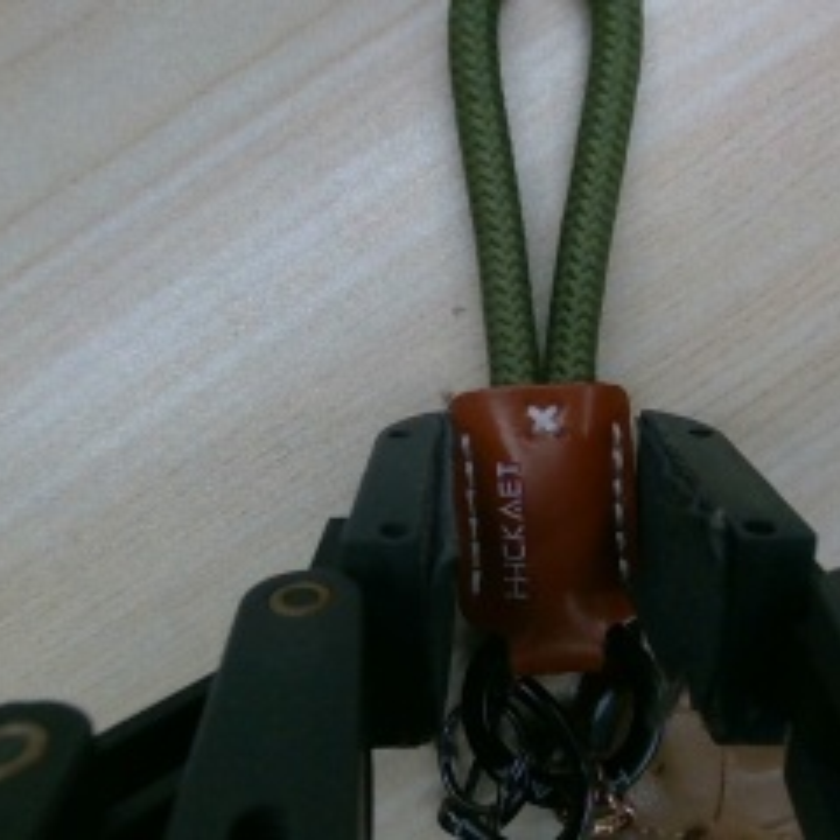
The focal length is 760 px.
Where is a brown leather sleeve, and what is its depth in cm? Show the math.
Location: (540, 449)
Edges: (541, 385), (552, 669)
Size in the image = sqrt((552 - 541)^2 + (669 - 385)^2) = 284 px
Physical size ≈ 3.3 cm
Distance = focal length * physical size / size in the image = 760 * 3.3 / 284 = 8.8 cm
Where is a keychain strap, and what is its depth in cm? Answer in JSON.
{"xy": [589, 218], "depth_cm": 10.4}
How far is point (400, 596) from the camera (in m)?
0.070
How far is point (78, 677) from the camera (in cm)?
11.4
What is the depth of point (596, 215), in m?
0.106
